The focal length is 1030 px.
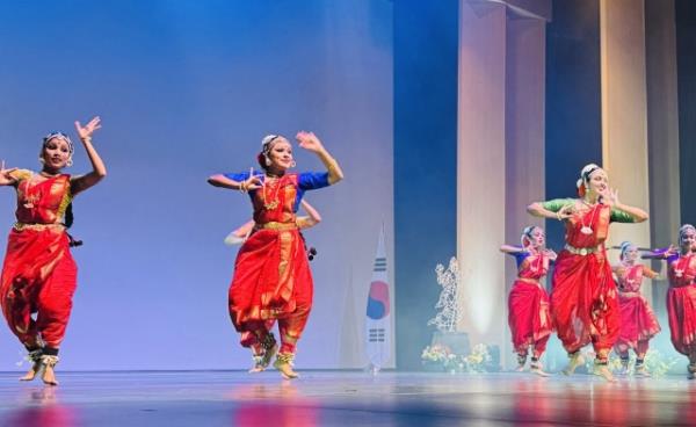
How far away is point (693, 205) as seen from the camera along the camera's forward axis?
374 inches

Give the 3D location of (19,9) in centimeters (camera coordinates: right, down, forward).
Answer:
(-278, -172, 872)

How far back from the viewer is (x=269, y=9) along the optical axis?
10164 millimetres

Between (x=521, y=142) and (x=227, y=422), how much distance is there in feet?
29.7

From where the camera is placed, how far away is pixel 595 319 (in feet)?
19.9

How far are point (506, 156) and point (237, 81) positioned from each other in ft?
9.87

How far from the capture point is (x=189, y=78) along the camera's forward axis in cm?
955

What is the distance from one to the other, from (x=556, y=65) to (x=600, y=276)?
4847mm

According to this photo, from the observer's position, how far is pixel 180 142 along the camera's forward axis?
30.9 feet

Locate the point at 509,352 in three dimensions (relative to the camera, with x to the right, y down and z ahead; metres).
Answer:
(1.70, 1.46, 10.81)

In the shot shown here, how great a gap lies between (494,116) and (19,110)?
4.72 meters

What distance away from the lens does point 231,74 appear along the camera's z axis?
9.85m

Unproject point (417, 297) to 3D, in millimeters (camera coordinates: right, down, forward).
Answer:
(733, 893, 10938)

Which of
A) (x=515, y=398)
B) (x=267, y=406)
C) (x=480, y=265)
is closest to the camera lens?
(x=267, y=406)

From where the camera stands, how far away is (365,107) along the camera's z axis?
11.0 metres

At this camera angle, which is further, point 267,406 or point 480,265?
point 480,265

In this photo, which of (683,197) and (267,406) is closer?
(267,406)

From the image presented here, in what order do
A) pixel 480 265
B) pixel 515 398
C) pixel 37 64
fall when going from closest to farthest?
pixel 515 398 → pixel 37 64 → pixel 480 265

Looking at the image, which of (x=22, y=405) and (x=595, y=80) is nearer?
(x=22, y=405)

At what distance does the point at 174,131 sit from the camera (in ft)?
30.8

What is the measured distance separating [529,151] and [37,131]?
16.2 ft

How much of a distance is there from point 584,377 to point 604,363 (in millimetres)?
1623

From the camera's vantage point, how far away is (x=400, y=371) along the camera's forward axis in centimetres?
979
